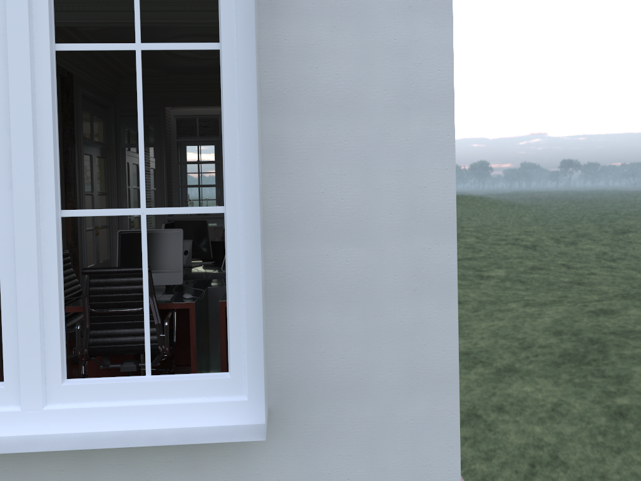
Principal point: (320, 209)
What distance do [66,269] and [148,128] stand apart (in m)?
3.04

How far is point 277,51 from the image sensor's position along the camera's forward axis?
1965 mm

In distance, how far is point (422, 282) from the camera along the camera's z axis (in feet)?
6.62

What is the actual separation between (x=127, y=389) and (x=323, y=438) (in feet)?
2.34

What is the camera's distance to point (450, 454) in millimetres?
2038

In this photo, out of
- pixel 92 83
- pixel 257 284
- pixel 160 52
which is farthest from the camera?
pixel 92 83

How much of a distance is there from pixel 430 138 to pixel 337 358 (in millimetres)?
864

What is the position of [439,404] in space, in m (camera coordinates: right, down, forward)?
(0.43, 0.71, 2.03)

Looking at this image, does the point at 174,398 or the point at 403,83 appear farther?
the point at 403,83

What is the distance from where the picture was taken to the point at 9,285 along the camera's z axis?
1.81 m

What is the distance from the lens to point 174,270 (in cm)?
412

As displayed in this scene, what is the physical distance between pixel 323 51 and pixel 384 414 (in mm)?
1330

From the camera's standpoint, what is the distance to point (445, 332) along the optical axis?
6.65 ft

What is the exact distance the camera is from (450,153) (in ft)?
6.60

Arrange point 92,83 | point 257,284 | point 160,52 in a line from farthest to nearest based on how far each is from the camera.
point 92,83 > point 160,52 > point 257,284

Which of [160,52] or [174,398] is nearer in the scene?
[174,398]

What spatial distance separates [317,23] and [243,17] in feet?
0.93

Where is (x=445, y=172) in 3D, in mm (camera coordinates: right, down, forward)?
(454, -134, 2013)

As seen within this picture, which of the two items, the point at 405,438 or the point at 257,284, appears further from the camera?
the point at 405,438

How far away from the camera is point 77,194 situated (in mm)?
5917

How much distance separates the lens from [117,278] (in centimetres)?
351

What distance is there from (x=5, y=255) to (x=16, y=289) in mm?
117

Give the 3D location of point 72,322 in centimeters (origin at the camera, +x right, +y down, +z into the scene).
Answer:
(-205, 94, 458)
